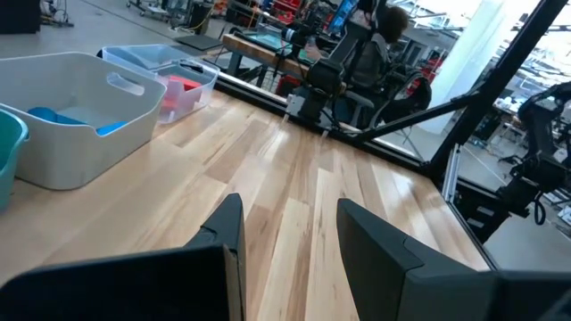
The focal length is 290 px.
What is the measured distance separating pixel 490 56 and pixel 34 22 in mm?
4793

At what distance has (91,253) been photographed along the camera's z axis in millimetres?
249

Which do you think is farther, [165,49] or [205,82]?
[205,82]

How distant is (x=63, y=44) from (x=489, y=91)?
128.41 inches

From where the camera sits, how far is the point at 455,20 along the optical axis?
11.757 feet

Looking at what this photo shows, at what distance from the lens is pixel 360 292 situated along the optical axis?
81mm

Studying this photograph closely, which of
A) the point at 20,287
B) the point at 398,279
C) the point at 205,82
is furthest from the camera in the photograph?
the point at 205,82

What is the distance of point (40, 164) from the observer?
26.9 cm

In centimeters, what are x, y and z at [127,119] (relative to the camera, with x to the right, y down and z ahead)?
(-24.3, -6.6, 43.6)

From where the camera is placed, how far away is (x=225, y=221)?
0.079 m

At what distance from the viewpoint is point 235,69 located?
5.415ft

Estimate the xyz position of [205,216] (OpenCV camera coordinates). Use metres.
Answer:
(-0.096, 0.063, 0.340)

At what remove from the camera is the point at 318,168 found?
1.867 feet

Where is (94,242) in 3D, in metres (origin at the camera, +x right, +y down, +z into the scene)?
(-0.175, 0.072, 0.258)

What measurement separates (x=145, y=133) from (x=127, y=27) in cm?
423.7

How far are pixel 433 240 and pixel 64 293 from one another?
547 millimetres

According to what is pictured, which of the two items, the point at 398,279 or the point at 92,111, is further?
the point at 92,111

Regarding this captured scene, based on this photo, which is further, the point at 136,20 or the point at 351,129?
the point at 136,20

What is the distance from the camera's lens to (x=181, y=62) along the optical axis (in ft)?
2.119

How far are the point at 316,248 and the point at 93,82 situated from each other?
0.396m

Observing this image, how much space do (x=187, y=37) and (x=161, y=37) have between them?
0.355m

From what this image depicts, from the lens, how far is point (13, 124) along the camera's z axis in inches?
9.16

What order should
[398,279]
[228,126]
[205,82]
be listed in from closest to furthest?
[398,279]
[228,126]
[205,82]
